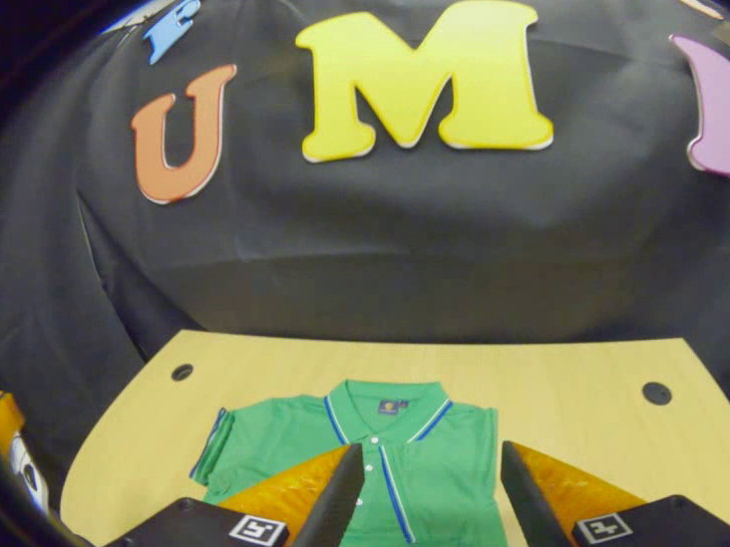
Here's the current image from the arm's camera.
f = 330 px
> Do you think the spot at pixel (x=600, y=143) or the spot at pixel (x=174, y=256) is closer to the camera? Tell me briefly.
The spot at pixel (x=600, y=143), it seems.
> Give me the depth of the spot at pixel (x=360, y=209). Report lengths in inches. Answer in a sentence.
Its depth is about 19.5 in.
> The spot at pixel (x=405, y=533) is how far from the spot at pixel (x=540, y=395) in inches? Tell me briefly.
Approximately 11.8 in.
